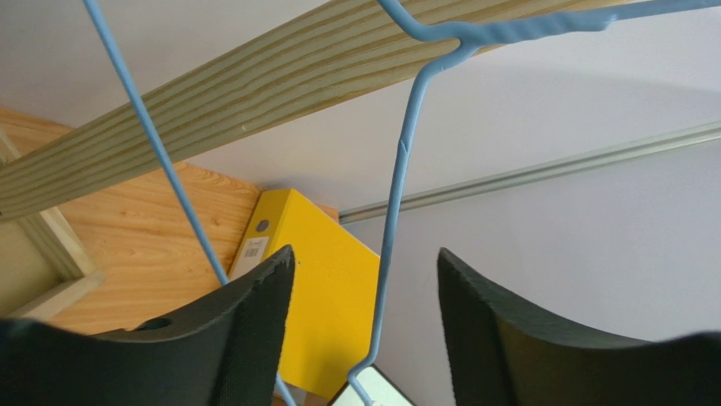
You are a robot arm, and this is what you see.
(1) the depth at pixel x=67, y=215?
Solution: Roughly 17.1 inches.
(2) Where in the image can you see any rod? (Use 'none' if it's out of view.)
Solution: x=253, y=92
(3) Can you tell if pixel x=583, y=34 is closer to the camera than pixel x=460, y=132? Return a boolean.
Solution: True
